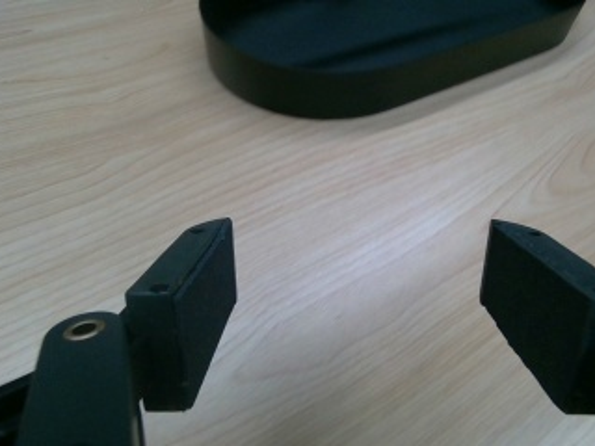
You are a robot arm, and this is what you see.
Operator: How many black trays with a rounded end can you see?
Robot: There is one black tray with a rounded end.
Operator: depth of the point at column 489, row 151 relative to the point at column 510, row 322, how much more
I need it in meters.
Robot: 0.129 metres
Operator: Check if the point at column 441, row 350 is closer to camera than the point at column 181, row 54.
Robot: yes
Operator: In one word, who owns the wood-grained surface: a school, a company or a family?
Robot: Unknown
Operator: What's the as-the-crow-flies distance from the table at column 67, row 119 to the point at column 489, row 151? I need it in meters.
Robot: 0.231 metres
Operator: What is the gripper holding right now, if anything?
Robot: The gripper isn't holding anything; its jaws are open and empty.
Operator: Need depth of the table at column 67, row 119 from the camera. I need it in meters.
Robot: 0.227 metres
